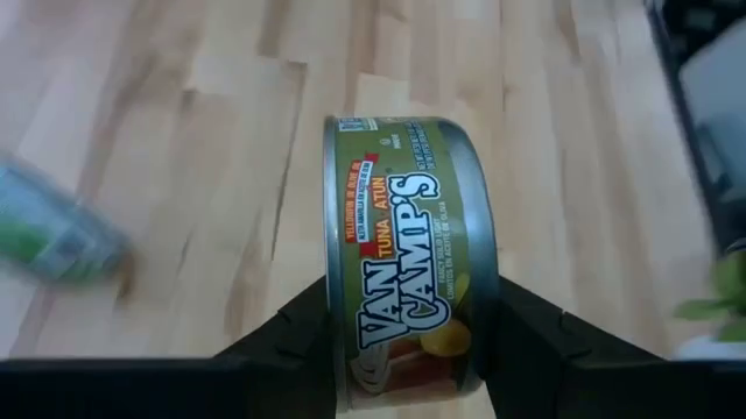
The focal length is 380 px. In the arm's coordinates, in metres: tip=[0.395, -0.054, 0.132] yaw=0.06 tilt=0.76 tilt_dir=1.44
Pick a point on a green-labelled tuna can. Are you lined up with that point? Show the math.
Green-labelled tuna can: pixel (407, 251)
Going straight down, the gripper lands at: (411, 278)
Error right in the picture: about -0.009 m
Error up in the picture: about -0.001 m
Picture right, in the arm's axes = (cos(yaw), sin(yaw)) = (cos(0.06), sin(0.06)) = (0.998, 0.060)
Picture up, in the arm's axes = (-sin(yaw), cos(yaw)) = (-0.060, 0.998)
Move = error right * picture right + error up * picture up = -0.009 * (0.998, 0.060) + (-0.001) * (-0.060, 0.998) = (-0.009, -0.002) m
Goal = tip + move = (0.395, -0.054) + (-0.009, -0.002) = (0.386, -0.056) m
Length of the move = sqrt((-0.009)^2 + (-0.002)^2) = 0.009 m
Lined up (within 0.02 m)? 0.009 < 0.02, so yes
